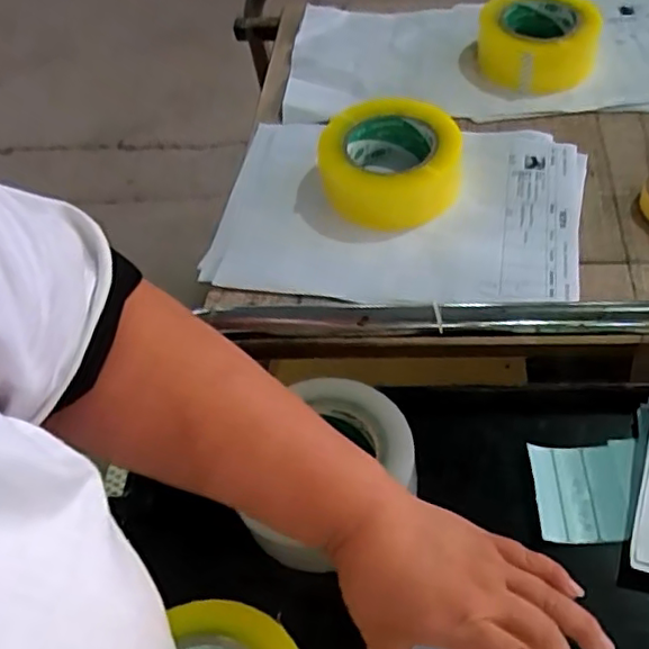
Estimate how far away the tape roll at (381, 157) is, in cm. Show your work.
Opposite edges: (317, 165), (461, 165)
Physical size ~ 13.3 cm
Apparent size = 461 - 317 = 144 px
Focal length ~ 660 px
Distance = focal length * physical size / apparent size = 660 * 13.3 / 144 = 61.0 cm
